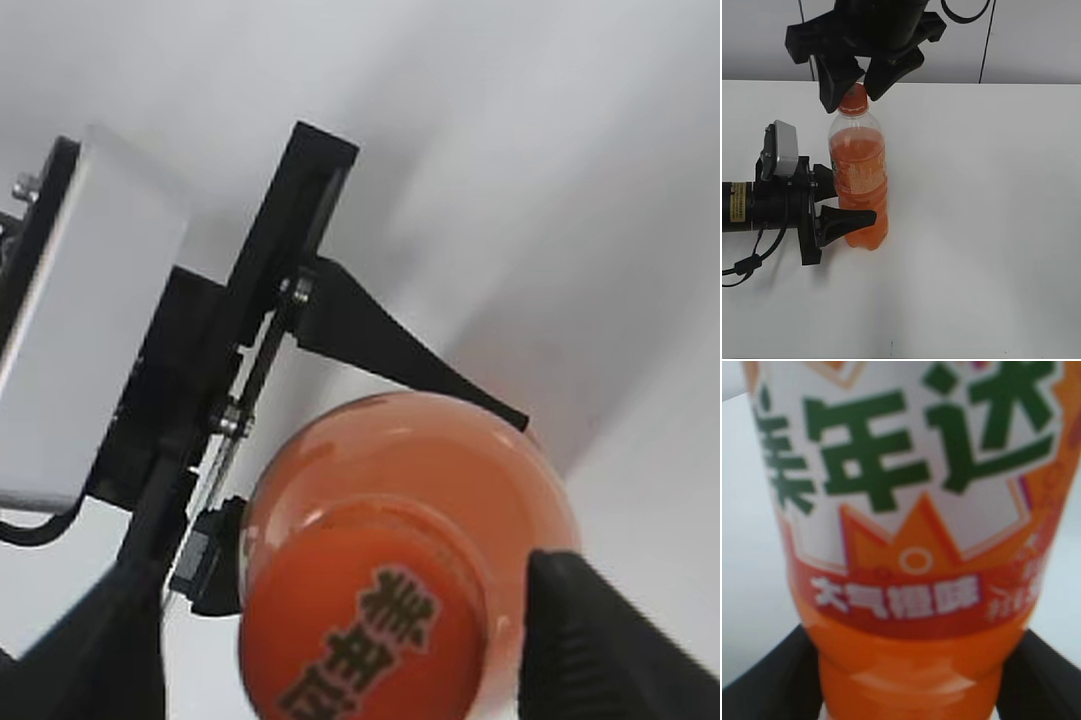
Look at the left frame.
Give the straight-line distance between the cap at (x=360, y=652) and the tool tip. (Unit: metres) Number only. 0.015
